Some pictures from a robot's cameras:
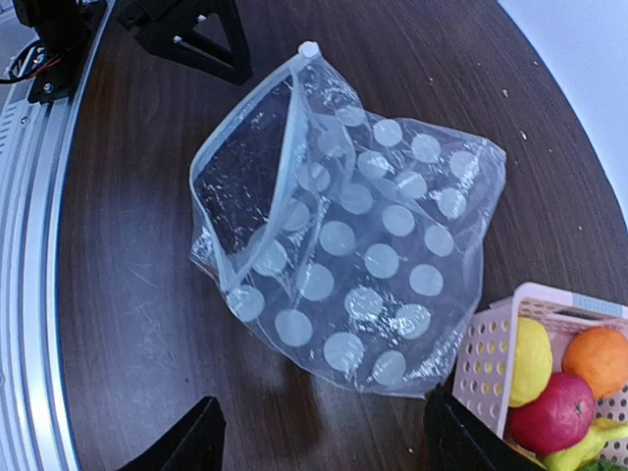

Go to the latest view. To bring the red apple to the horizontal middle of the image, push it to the left.
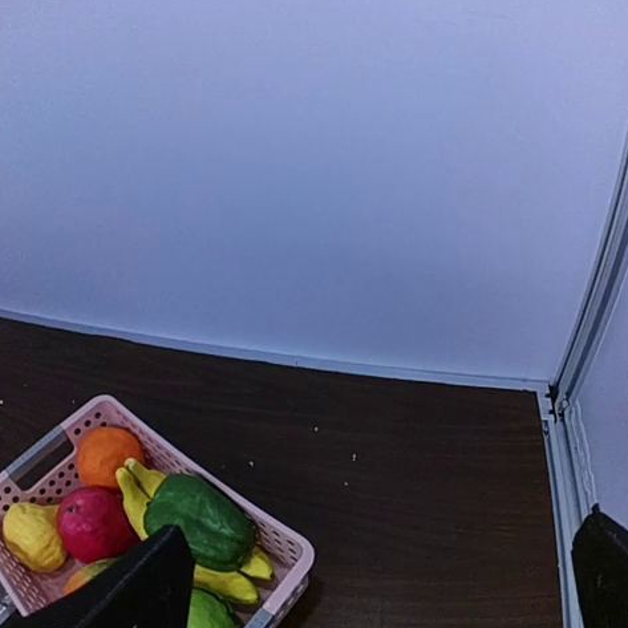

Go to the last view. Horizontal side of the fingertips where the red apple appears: left
